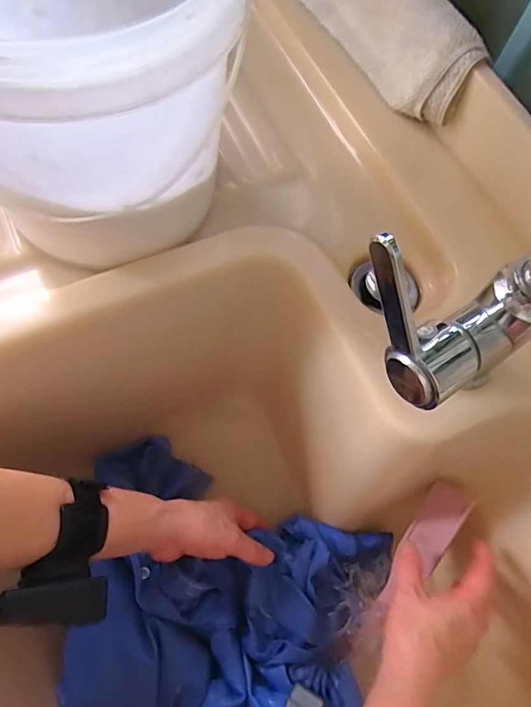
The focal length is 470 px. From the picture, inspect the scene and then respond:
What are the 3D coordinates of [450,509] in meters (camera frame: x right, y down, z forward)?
(0.171, 0.151, 0.431)

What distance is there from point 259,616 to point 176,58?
0.449 meters

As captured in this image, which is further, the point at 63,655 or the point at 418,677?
the point at 63,655

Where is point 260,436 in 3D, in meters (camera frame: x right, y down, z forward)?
(-0.007, 0.107, 0.559)

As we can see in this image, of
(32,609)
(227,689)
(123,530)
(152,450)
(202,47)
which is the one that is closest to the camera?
(202,47)

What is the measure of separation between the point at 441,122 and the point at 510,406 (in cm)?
26.1

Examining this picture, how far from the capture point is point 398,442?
34.4 cm

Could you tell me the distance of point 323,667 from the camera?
439 millimetres

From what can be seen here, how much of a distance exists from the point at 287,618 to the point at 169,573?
12.7cm

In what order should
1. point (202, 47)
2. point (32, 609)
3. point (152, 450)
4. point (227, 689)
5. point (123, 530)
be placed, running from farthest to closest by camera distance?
point (152, 450), point (227, 689), point (123, 530), point (32, 609), point (202, 47)

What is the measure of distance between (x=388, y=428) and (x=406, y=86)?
314mm

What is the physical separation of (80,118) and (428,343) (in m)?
0.221

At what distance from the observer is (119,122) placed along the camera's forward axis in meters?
0.254

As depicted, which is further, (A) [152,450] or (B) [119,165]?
(A) [152,450]

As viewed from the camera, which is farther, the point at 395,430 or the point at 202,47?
the point at 395,430

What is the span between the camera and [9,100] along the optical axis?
240 mm

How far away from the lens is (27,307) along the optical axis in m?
0.383

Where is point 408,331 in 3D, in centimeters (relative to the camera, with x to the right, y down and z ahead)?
(7.7, -0.8, 25.8)

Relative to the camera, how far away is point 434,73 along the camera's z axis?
422 millimetres

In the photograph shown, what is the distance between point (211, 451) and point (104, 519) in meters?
0.232

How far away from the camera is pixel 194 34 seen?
0.835ft

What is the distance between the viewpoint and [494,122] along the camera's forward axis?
1.386 feet

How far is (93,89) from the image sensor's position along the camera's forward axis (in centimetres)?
24.2
